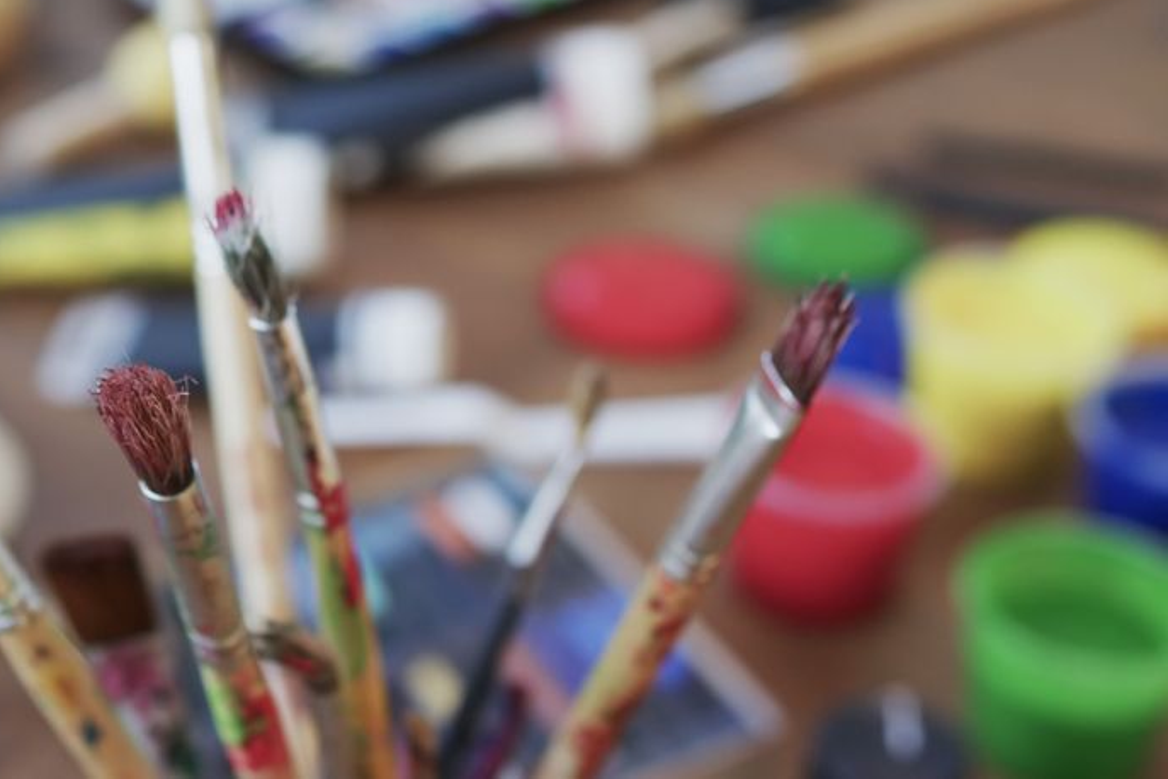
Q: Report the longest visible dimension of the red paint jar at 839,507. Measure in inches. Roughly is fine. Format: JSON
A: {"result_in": 2}
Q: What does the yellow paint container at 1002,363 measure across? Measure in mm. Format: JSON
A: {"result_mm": 50}
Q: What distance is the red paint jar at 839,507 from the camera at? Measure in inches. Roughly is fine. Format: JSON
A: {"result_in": 25}
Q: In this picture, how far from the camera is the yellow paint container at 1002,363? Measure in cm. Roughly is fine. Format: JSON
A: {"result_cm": 67}
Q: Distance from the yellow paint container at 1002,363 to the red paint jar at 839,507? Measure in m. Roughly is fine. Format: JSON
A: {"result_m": 0.07}
